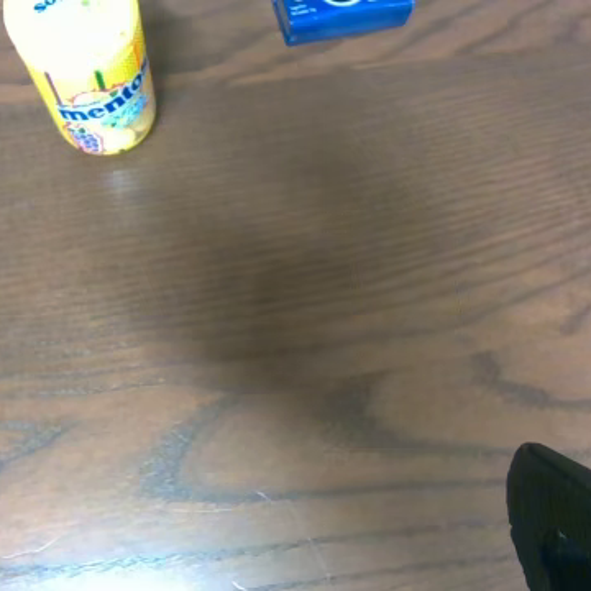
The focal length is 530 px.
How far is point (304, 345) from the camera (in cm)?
27.2
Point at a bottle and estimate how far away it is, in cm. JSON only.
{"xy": [77, 41], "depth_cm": 21.8}
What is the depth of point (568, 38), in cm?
33.0
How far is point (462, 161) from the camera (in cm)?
30.4
